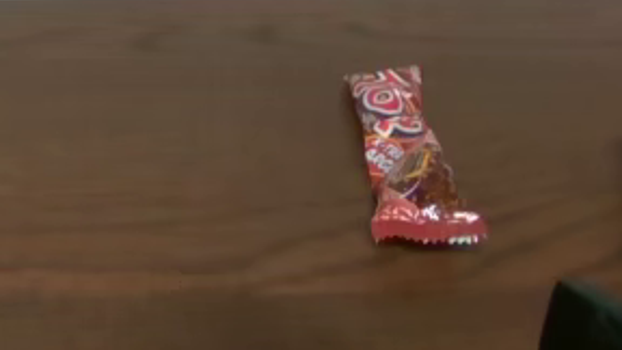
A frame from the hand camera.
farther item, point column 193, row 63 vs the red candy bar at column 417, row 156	Point column 193, row 63.
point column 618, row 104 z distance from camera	49.8 cm.
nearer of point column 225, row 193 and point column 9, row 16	Point column 225, row 193.
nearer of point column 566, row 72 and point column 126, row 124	Point column 126, row 124.
